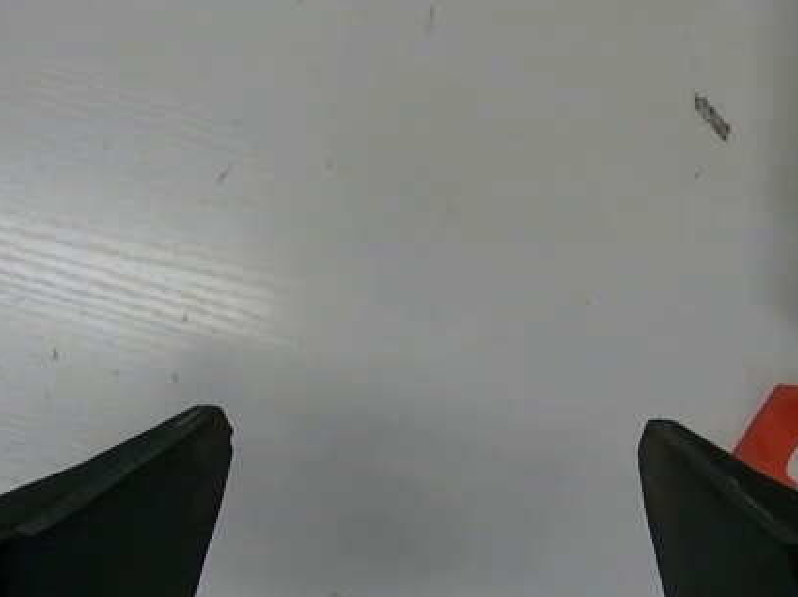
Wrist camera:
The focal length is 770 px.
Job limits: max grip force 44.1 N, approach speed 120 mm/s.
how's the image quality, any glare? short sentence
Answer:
The image is a bit soft and dim, with a glare patch on the left side of the surface.
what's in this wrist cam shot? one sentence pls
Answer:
A scuffed white surface seen between two dark gripper fingers, with part of a red object at the right edge.
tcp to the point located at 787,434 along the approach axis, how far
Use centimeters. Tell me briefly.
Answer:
The point located at 787,434: 16.2 cm.
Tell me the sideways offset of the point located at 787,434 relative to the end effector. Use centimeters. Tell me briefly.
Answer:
Roughly 19.5 cm to the right.
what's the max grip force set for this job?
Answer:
44.1 N
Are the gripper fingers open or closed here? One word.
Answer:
Open
